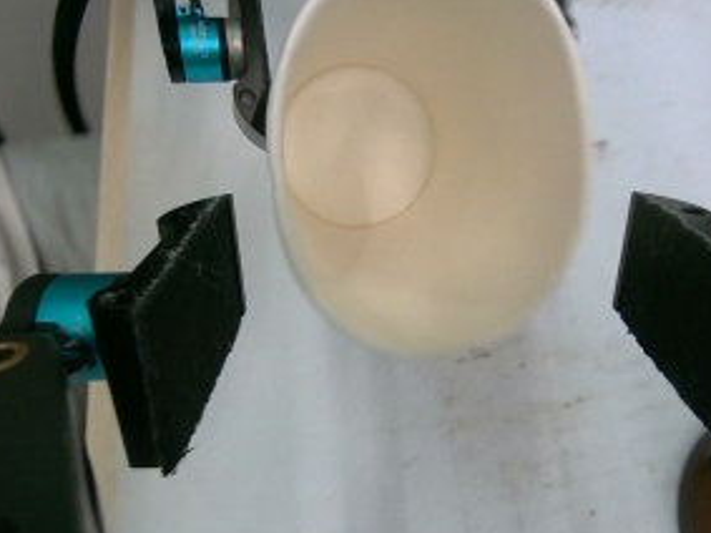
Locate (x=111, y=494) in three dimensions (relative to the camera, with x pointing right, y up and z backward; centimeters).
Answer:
(-9.8, -9.2, -22.5)

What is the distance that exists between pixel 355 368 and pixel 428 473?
0.055 meters

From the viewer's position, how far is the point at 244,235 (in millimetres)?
271

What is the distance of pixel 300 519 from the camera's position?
22.5cm

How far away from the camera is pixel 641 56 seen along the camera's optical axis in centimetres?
33.2

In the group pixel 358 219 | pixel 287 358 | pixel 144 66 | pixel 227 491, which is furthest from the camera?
pixel 144 66

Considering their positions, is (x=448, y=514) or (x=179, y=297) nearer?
(x=179, y=297)

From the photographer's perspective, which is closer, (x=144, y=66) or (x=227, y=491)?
(x=227, y=491)

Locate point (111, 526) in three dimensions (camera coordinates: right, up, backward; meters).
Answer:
(-0.096, -0.103, -0.221)

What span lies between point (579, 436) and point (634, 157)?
6.41 inches

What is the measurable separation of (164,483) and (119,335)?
180mm

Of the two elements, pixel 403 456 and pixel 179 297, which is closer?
pixel 179 297

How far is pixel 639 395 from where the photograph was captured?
251 millimetres

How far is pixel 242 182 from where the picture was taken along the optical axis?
28.2 cm

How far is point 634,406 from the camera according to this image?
249mm

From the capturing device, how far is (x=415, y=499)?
23.0cm

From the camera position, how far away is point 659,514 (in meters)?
0.232

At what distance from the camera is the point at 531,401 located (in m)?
0.248

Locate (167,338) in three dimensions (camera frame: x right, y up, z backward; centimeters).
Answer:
(-2.7, -1.0, -8.0)

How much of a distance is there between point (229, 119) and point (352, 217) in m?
0.155

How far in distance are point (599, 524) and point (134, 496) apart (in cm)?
19.5

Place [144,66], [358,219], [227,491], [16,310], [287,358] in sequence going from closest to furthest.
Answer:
[16,310], [358,219], [227,491], [287,358], [144,66]
